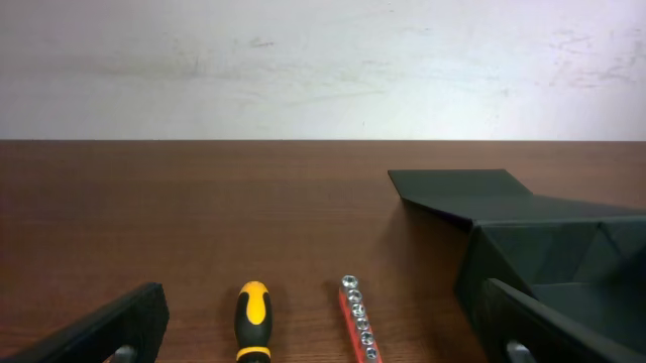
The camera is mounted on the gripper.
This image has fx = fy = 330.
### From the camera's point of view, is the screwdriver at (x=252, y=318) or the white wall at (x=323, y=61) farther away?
The white wall, by depth.

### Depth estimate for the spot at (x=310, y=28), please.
Maybe 525 mm.

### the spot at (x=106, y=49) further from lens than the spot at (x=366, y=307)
yep

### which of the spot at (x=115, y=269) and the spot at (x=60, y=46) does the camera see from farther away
The spot at (x=60, y=46) is further away.

